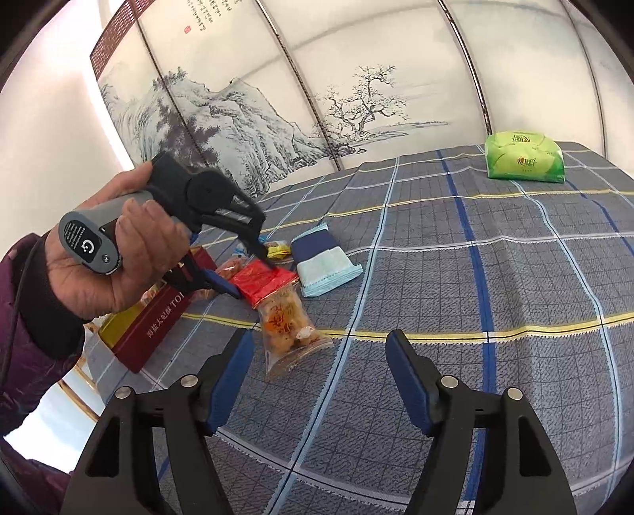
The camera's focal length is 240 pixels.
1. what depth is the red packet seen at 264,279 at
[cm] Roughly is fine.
28
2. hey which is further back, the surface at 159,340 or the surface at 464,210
surface at 159,340
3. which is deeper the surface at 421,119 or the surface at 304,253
surface at 421,119
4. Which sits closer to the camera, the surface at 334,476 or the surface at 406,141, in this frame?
surface at 334,476
